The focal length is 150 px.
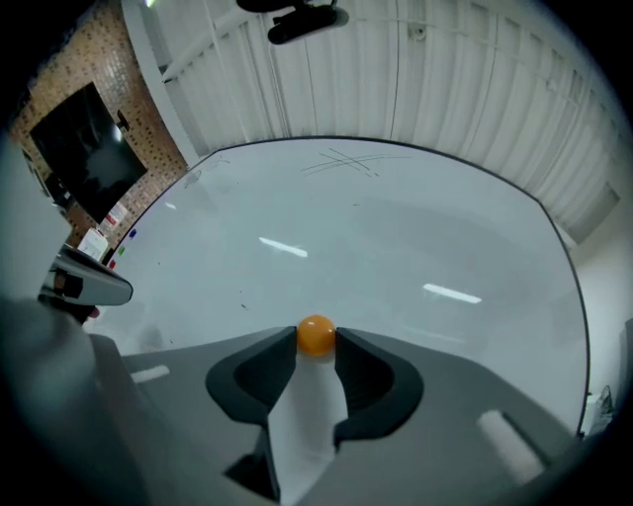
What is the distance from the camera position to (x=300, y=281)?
13.3cm

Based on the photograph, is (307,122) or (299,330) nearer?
(299,330)

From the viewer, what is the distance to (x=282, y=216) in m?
0.19

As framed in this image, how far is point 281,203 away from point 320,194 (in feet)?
0.19

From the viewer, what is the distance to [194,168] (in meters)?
0.44

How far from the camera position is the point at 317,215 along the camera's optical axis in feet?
0.59

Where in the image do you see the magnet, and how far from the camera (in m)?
(316, 335), 0.110 m

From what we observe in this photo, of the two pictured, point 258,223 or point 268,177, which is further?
point 268,177

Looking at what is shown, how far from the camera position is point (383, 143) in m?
0.32

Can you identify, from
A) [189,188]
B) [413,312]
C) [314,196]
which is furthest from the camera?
[189,188]

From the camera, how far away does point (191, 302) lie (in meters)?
0.13

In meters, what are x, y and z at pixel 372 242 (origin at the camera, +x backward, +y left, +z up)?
(-0.148, -0.056, 0.010)

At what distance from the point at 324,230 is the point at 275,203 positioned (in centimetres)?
9.4

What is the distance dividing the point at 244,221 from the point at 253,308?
0.12 metres

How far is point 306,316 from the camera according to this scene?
0.11 m

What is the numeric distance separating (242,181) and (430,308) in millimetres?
355

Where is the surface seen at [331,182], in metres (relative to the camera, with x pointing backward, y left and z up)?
(-0.223, -0.022, 0.110)

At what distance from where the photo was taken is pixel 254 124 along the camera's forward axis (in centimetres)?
143.9
